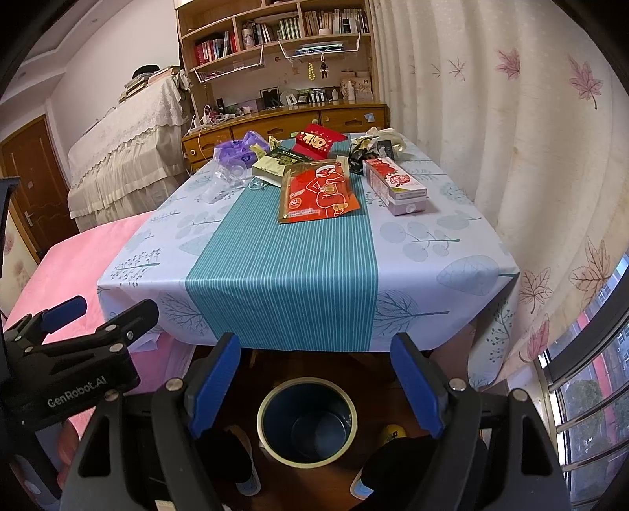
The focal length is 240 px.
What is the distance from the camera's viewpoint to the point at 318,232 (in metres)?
0.304

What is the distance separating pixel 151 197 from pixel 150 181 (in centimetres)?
12.5

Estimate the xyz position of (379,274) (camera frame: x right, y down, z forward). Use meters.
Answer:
(0.065, 0.004, 0.240)

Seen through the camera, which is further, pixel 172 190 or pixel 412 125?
pixel 172 190

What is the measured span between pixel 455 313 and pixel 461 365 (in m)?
0.329

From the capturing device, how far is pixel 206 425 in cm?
6.5

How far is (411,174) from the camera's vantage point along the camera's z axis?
0.415 meters

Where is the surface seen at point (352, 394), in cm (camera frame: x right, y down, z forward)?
(13.0, 42.9, 75.0)

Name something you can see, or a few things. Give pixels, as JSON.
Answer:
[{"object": "barred window", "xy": [590, 377]}]

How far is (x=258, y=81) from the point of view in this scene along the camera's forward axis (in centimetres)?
124.3

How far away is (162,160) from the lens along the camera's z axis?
1.125 metres

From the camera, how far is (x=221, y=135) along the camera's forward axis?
1.119 m

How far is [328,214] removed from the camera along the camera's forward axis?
12.89 inches

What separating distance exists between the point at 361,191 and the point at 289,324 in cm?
24.0

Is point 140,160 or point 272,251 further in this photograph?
point 140,160

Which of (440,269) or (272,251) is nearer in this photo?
(440,269)

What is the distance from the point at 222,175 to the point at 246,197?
0.091 m

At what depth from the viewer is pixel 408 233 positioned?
11.08 inches
